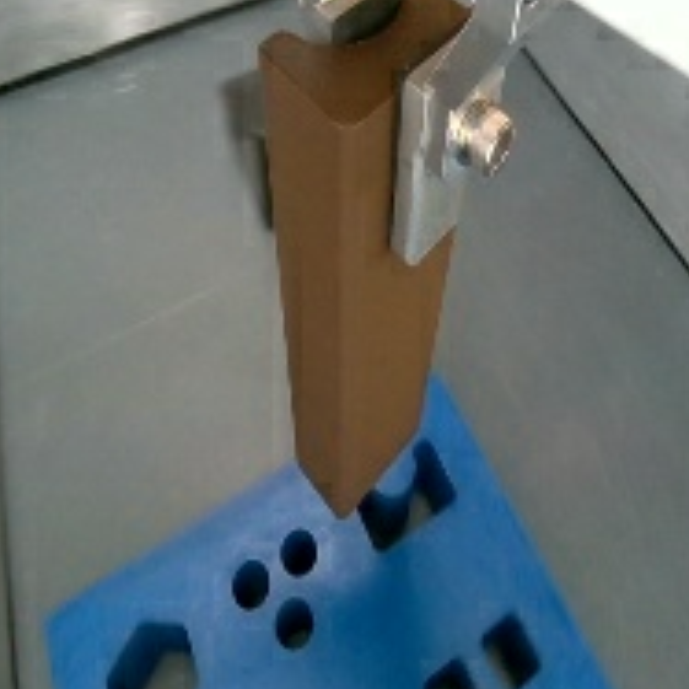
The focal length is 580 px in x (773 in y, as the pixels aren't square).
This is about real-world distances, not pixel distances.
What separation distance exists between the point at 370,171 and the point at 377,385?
80mm

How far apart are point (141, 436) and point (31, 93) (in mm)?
312

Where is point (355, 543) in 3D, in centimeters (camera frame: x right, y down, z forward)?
(0.6, 7.7, 30.1)

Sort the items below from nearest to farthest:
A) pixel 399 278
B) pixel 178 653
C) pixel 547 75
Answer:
1. pixel 399 278
2. pixel 178 653
3. pixel 547 75

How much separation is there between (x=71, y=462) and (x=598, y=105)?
1.533 ft

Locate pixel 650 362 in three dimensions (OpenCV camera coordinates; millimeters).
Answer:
(215, 10, 403)

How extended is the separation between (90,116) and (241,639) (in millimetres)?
396

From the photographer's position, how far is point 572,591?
33.9 centimetres

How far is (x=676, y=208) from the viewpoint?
443 mm

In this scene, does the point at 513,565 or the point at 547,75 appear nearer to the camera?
the point at 513,565

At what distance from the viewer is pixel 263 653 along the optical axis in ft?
0.915

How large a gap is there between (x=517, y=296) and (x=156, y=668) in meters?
0.301

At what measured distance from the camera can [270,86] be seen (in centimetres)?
12.6

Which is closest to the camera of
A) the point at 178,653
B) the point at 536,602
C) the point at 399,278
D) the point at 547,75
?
the point at 399,278

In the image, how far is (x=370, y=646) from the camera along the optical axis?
28.0 centimetres

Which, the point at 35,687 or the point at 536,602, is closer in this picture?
the point at 536,602

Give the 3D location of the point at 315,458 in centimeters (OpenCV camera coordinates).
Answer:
(-1.1, 3.3, 22.5)

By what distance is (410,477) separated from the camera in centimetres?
31.5

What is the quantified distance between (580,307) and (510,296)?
0.168ft

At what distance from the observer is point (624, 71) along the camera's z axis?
481mm

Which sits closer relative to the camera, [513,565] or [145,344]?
[513,565]

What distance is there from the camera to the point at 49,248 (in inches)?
17.74

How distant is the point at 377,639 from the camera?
0.281 meters
